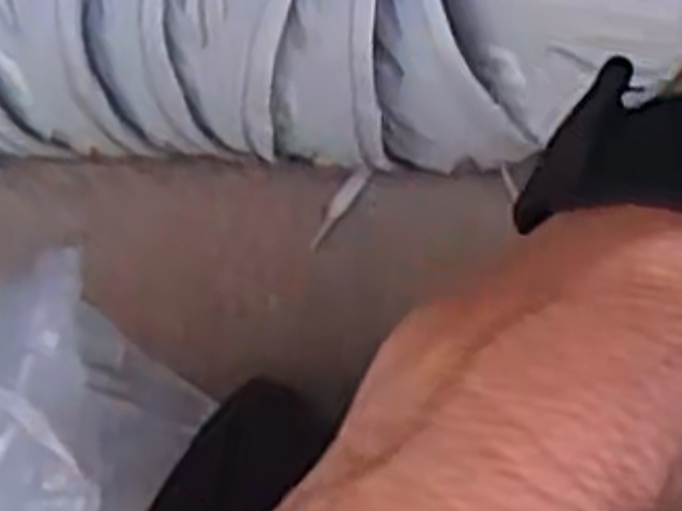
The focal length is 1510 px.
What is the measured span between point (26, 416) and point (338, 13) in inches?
13.09

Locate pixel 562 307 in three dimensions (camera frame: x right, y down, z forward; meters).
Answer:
(0.029, 0.007, 0.199)

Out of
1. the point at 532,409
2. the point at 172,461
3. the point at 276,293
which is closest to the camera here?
the point at 532,409

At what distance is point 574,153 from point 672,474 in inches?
2.08

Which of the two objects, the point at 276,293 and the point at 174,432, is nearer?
the point at 174,432

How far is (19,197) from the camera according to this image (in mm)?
728

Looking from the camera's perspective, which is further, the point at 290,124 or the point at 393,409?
the point at 290,124

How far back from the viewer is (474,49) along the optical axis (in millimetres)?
634

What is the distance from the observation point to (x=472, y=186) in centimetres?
68.0

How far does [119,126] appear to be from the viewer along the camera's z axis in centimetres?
67.9

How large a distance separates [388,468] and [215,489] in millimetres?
279

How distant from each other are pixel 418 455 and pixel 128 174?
1.781 feet

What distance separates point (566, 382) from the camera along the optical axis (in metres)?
0.19

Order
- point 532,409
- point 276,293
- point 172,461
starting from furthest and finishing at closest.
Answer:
point 276,293, point 172,461, point 532,409

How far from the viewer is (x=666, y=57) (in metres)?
0.62

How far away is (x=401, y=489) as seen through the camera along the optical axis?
192mm

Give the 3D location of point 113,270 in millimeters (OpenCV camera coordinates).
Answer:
(-104, 6, 709)

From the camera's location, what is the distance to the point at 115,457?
18.04 inches

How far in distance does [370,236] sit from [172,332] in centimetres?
9.9

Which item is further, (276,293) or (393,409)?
(276,293)

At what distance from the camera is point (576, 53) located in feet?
2.01

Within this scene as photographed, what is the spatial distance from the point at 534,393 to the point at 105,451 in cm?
28.2

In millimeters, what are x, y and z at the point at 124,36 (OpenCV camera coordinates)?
(-92, -93, 648)
